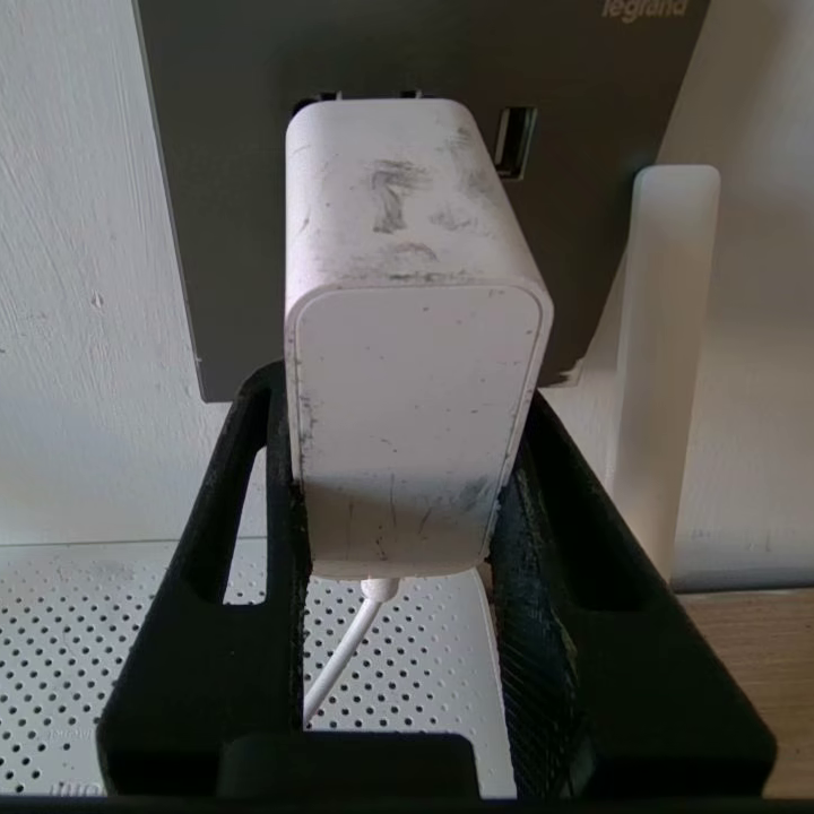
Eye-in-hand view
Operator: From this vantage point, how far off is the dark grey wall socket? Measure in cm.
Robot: Around 12 cm
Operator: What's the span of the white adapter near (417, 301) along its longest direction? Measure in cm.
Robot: Around 7 cm
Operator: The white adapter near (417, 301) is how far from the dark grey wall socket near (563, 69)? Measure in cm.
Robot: Around 7 cm
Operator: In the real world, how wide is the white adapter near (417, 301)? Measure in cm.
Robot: Around 3 cm
